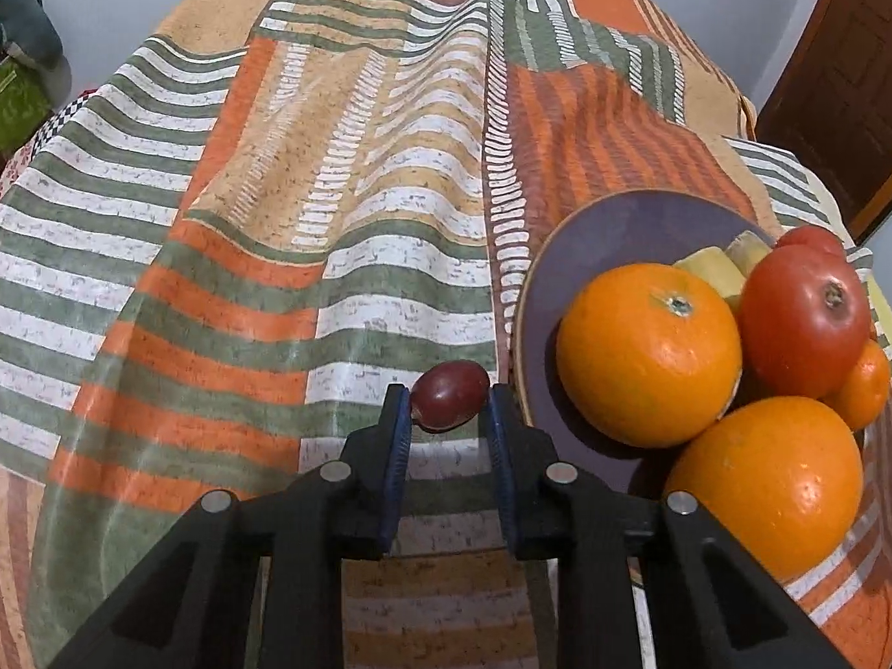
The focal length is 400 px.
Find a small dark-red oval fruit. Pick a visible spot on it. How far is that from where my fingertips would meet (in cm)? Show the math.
Where the fingertips would meet: pixel (451, 399), depth ≈ 13.1 cm
Small dark-red oval fruit: pixel (450, 395), depth ≈ 11.7 cm
Ahead = object depth − fingertip depth = 11.7 − 13.1 = -1.4 cm
Right of the fingertips ≈ 0.0 cm
Down from the fingertips ≈ -0.5 cm
Total distance = √(ahead² + right² + down²) = √((-1.4)² + 0.0² + (-0.5)²) = 1.5 cm
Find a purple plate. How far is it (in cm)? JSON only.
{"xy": [538, 332], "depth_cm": 13.8}
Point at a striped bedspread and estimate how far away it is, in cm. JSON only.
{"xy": [256, 267], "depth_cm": 15.2}
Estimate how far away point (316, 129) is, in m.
0.193
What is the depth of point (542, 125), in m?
0.208
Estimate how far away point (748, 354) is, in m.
0.097
